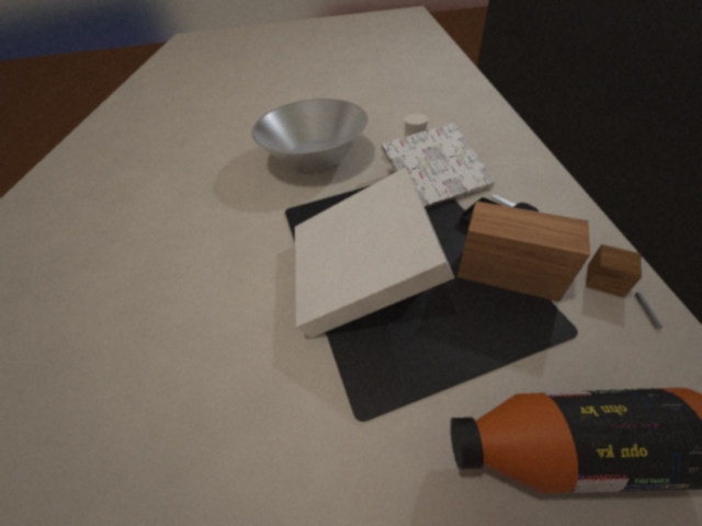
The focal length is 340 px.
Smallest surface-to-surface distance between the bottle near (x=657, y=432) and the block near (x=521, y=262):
0.095 m
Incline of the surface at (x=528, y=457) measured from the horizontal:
44°
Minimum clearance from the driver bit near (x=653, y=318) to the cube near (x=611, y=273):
0.008 m
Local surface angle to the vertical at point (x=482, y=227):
89°
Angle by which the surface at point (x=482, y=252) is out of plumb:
0°
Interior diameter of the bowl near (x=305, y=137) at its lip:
0.159 m
